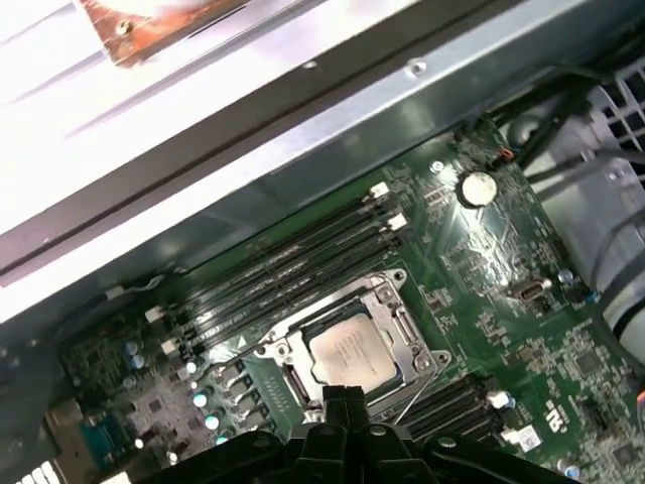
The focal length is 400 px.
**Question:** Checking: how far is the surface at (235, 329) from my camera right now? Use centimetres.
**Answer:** 24 centimetres

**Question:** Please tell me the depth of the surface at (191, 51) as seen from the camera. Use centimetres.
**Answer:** 27 centimetres

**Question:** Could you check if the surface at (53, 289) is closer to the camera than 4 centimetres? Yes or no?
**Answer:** no

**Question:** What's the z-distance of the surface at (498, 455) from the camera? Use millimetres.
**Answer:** 100 millimetres

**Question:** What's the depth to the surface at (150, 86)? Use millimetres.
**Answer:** 270 millimetres

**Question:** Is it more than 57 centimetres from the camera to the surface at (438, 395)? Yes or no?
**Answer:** no

